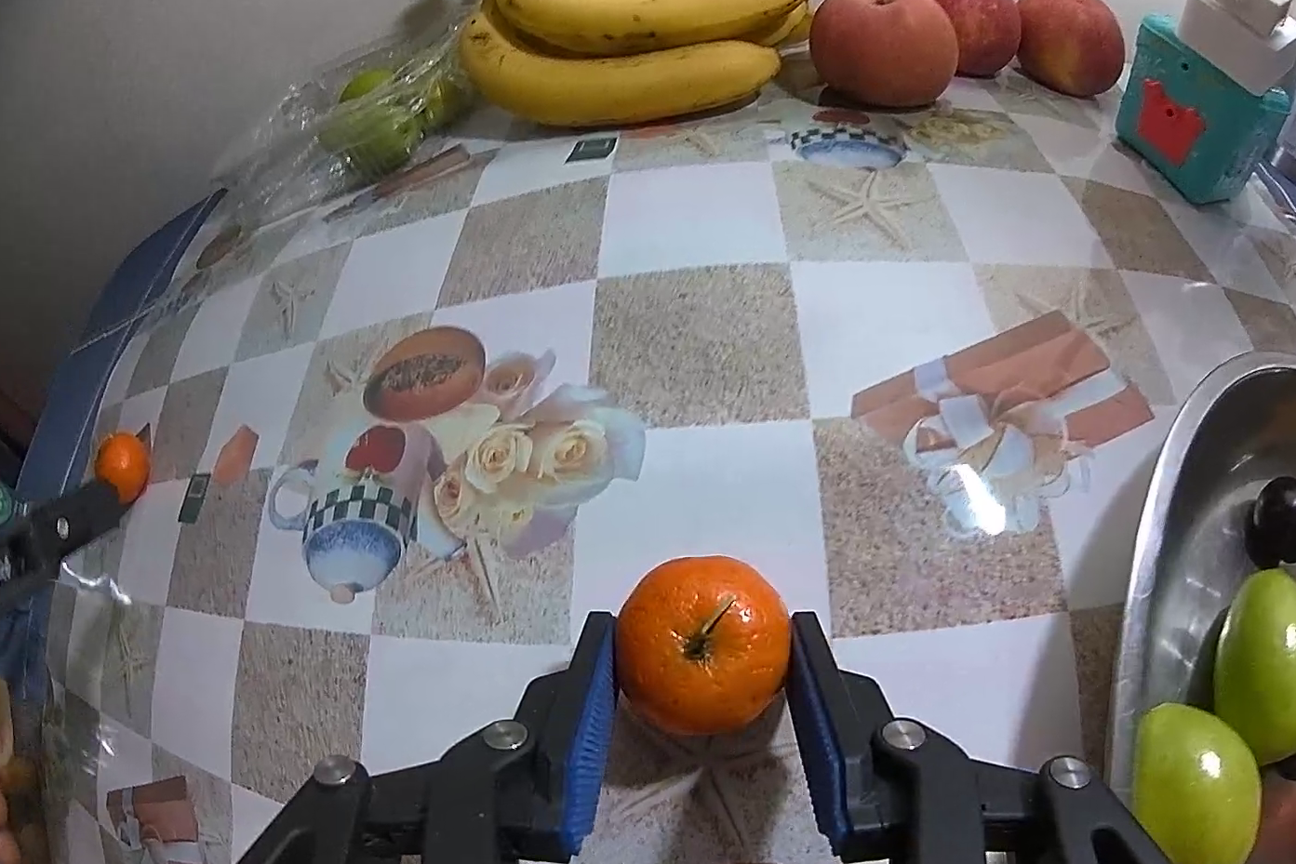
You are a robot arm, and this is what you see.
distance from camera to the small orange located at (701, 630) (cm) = 10
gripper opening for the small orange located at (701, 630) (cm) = 3
